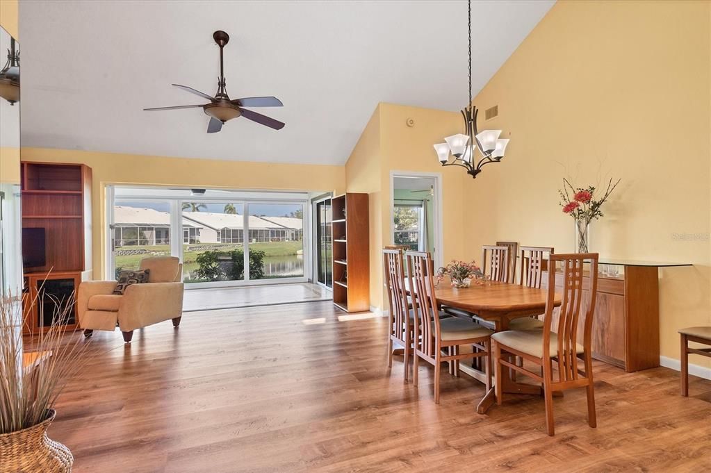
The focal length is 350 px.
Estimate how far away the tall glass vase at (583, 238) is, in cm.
371.1
